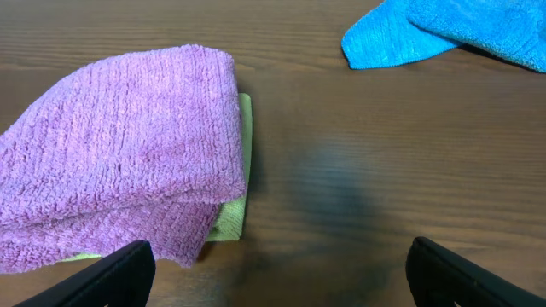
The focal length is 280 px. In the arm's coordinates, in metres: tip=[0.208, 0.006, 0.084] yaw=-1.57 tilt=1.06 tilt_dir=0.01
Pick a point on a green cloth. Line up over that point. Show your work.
Green cloth: pixel (226, 231)
Where the gripper would land: (273, 293)
Error right in the picture: about -0.033 m
Error up in the picture: about 0.036 m
Picture right, in the arm's axes = (cos(yaw), sin(yaw)) = (cos(-1.57), sin(-1.57)) = (0.001, -1.000)
Picture up, in the arm's axes = (-sin(yaw), cos(yaw)) = (1.000, 0.001)
Move = error right * picture right + error up * picture up = -0.033 * (0.001, -1.000) + 0.036 * (1.000, 0.001) = (0.036, 0.033) m
Target = tip + move = (0.208, 0.006) + (0.036, 0.033) = (0.244, 0.039) m
Length of the move = sqrt(0.036^2 + 0.033^2) = 0.049 m
Lined up already (within 0.02 m)? 0.049 >= 0.02, so no
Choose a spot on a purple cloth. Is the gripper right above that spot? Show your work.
Purple cloth: pixel (122, 173)
Where the gripper would land: (273, 293)
Error right in the picture: about -0.085 m
Error up in the picture: about 0.050 m
Picture right, in the arm's axes = (cos(yaw), sin(yaw)) = (cos(-1.57), sin(-1.57)) = (0.001, -1.000)
Picture up, in the arm's axes = (-sin(yaw), cos(yaw)) = (1.000, 0.001)
Move = error right * picture right + error up * picture up = -0.085 * (0.001, -1.000) + 0.050 * (1.000, 0.001) = (0.050, 0.085) m
Target = tip + move = (0.208, 0.006) + (0.050, 0.085) = (0.258, 0.091) m
Length of the move = sqrt(0.050^2 + 0.085^2) = 0.099 m
Lined up (within 0.02 m)? 0.099 >= 0.02, so no
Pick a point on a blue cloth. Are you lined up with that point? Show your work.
Blue cloth: pixel (384, 43)
Where the gripper would land: (273, 293)
Error right in the picture: about 0.112 m
Error up in the picture: about 0.235 m
Picture right, in the arm's axes = (cos(yaw), sin(yaw)) = (cos(-1.57), sin(-1.57)) = (0.001, -1.000)
Picture up, in the arm's axes = (-sin(yaw), cos(yaw)) = (1.000, 0.001)
Move = error right * picture right + error up * picture up = 0.112 * (0.001, -1.000) + 0.235 * (1.000, 0.001) = (0.235, -0.112) m
Target = tip + move = (0.208, 0.006) + (0.235, -0.112) = (0.443, -0.106) m
Length of the move = sqrt(0.235^2 + (-0.112)^2) = 0.260 m
Lined up (within 0.02 m)? 0.260 >= 0.02, so no
